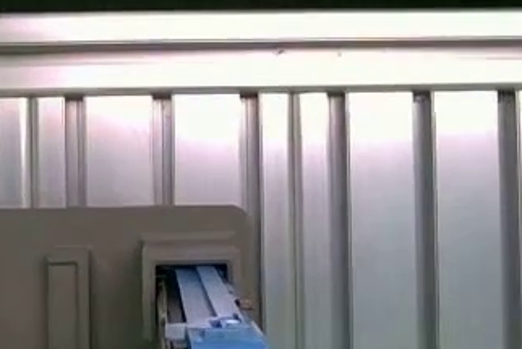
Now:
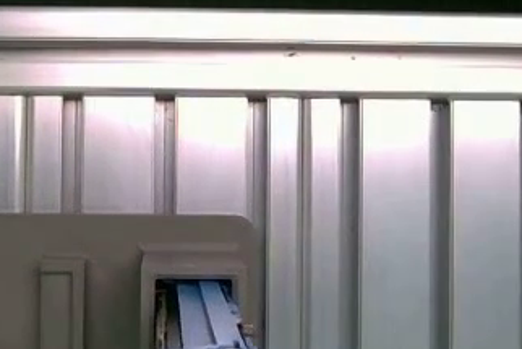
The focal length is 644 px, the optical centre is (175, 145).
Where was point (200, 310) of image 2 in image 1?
[199, 291]
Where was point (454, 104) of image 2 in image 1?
[435, 95]
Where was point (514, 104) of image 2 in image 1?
[492, 94]
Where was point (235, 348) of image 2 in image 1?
[235, 319]
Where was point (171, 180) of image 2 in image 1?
[169, 174]
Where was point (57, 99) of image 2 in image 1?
[59, 100]
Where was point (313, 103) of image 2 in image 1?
[302, 97]
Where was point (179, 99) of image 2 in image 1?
[175, 97]
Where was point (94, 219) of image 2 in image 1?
[97, 213]
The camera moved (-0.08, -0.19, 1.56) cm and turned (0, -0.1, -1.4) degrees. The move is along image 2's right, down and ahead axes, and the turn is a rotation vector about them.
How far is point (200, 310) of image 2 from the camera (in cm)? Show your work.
Match in image 1: (199, 291)
Lens distortion: small
With the camera's turn undone = (199, 291) rotated by (0, 0.1, 1.4) degrees = (197, 292)
Shift in y = 292 - 310 = -18 px
Pixels from centre = 292 - 145 = 147 px
Depth = (focal length * move down - pixels from centre * move ahead) / shift = (644 * (-0.19) - 147 * 1.56) / (-18) = (-122.36 - 229.32) / (-18) = -351.68 / (-18) = 19.5 cm
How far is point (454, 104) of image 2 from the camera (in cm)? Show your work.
Match in image 1: (435, 95)
Lens distortion: small
With the camera's turn undone = (435, 95) rotated by (0, 0.1, 1.4) degrees = (437, 101)
Shift in x = 437 - 454 = -17 px
Pixels from centre = 437 - 175 = 262 px
Depth = (focal length * move right - pixels from centre * move ahead) / shift = (644 * (-0.08) - 262 * 1.56) / (-17) = (-51.52 - 408.72) / (-17) = -460.24 / (-17) = 27.1 cm
